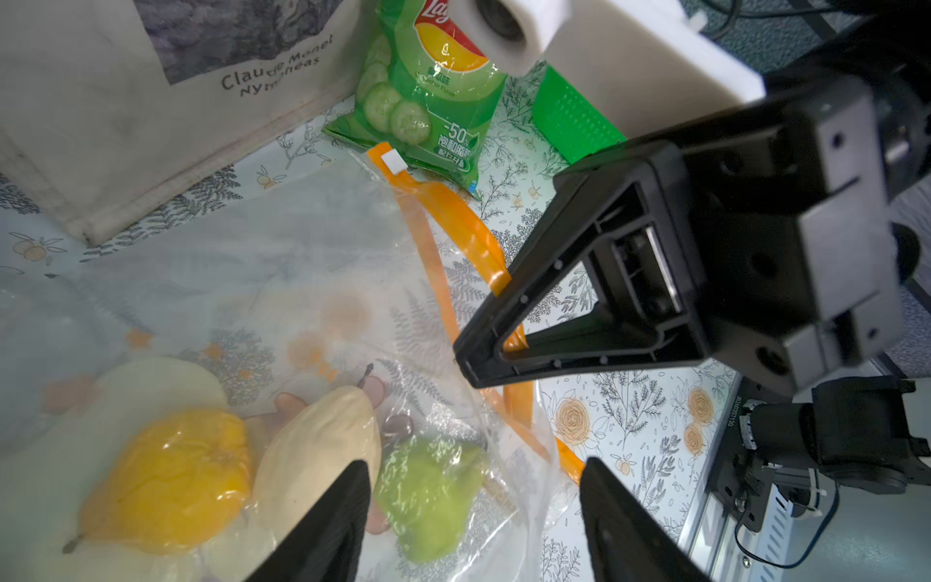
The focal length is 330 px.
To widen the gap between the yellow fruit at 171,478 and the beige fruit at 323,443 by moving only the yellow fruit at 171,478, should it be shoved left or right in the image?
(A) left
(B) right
A
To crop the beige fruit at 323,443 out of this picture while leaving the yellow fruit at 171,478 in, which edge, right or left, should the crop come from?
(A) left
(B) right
B
